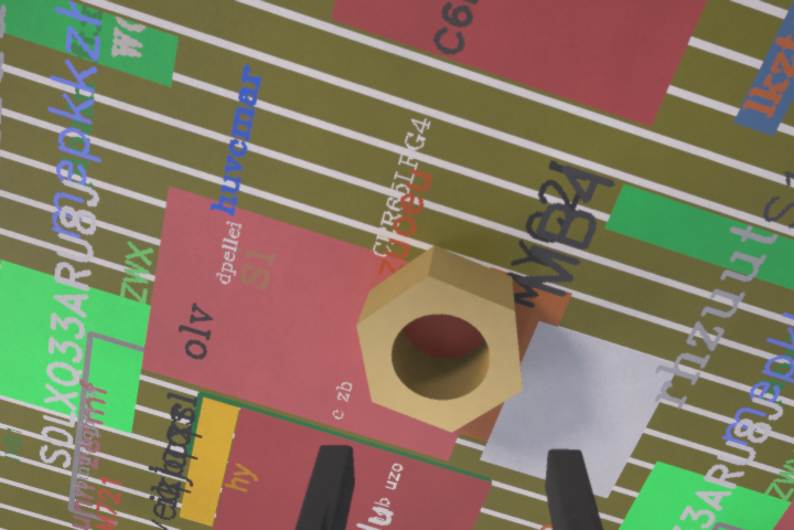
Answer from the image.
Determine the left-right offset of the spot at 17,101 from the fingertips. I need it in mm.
Around 110 mm left.

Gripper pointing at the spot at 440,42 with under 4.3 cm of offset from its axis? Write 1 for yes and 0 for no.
0

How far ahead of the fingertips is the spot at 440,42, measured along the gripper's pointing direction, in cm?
The spot at 440,42: 5.8 cm.

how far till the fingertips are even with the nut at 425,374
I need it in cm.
Something like 4.8 cm.

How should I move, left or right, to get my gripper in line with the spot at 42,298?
The answer is left.

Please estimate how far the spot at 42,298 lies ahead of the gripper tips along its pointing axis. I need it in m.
Still 0.063 m.

